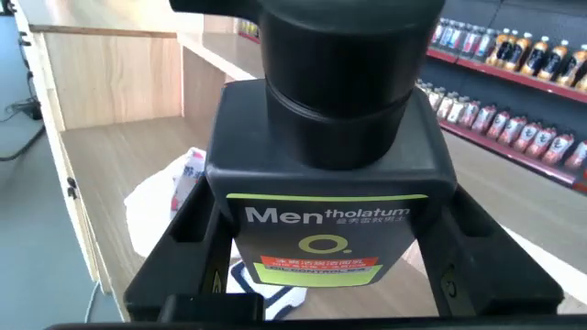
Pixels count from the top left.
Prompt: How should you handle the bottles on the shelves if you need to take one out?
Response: Grasp one gently and avoid knocking its neighbours.

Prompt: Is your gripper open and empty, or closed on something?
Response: Closed around a black product.

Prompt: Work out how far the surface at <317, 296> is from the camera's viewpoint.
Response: 52.8cm

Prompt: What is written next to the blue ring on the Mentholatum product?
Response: The ring is yellow-green, not blue; the text reads "Men".

